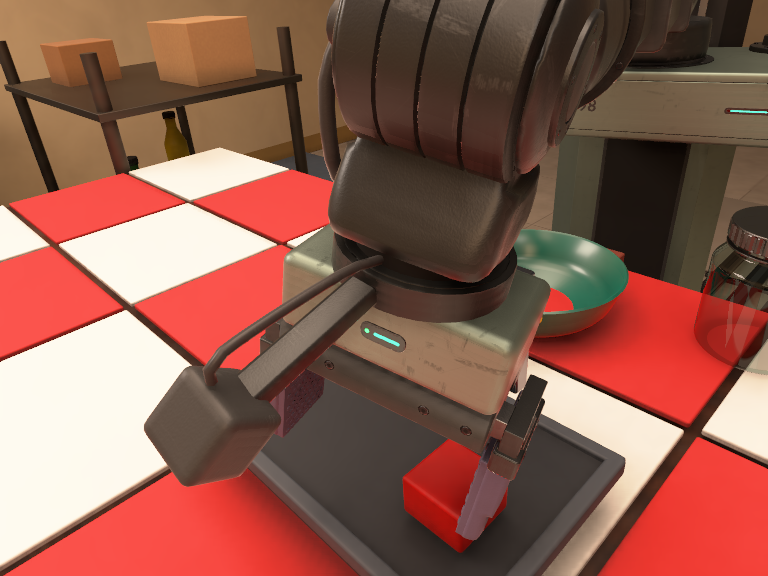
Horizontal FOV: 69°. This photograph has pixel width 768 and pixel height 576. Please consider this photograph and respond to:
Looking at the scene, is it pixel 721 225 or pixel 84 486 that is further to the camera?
pixel 721 225

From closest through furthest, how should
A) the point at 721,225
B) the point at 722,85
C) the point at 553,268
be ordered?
the point at 553,268, the point at 722,85, the point at 721,225

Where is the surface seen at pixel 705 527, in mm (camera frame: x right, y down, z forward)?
(188, 140, 329)

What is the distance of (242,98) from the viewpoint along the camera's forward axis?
3341mm

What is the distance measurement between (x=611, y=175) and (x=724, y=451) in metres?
0.75

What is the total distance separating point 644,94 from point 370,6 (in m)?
0.70

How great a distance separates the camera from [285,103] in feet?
11.67

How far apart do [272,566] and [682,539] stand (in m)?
0.24

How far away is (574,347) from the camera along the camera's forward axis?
488mm

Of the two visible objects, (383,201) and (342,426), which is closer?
(383,201)

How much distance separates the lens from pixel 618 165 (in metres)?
1.02

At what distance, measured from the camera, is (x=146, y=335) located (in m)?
0.55

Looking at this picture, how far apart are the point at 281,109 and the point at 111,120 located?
270.1cm

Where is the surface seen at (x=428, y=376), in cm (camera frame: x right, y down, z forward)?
(1.6, 3.3, 20.7)

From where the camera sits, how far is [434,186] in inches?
7.02

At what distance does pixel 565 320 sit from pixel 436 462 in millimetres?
218

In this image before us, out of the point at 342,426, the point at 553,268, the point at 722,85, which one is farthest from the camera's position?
the point at 722,85

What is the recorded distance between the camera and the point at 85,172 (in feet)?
9.40

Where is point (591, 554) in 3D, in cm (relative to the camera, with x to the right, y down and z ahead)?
(11.8, 15.2, 32.0)

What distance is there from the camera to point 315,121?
12.343ft

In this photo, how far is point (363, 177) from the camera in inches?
7.34

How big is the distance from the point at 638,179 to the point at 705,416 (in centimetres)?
69.7

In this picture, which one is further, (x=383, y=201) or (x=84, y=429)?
(x=84, y=429)
